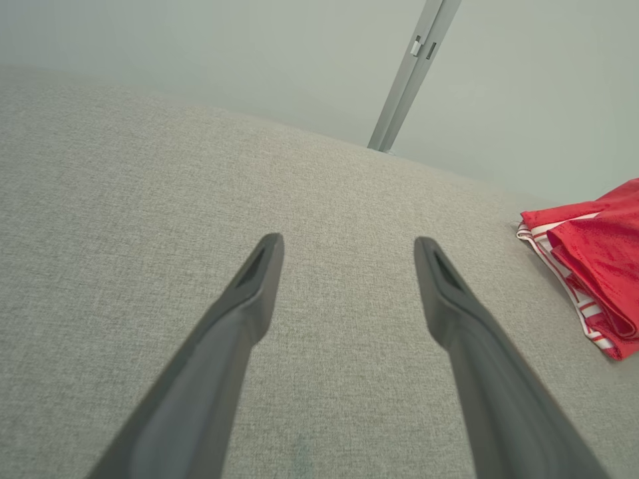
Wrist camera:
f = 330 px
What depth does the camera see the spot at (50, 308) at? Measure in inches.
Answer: The camera is 6.8in from the spot at (50, 308).
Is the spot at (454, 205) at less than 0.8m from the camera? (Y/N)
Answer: Y
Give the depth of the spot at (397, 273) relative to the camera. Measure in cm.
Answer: Maybe 26.2cm.
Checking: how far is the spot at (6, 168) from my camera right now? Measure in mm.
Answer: Its depth is about 228mm.
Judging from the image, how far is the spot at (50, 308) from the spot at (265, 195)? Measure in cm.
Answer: ~16.5cm
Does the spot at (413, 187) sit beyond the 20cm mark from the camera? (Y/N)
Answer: Y
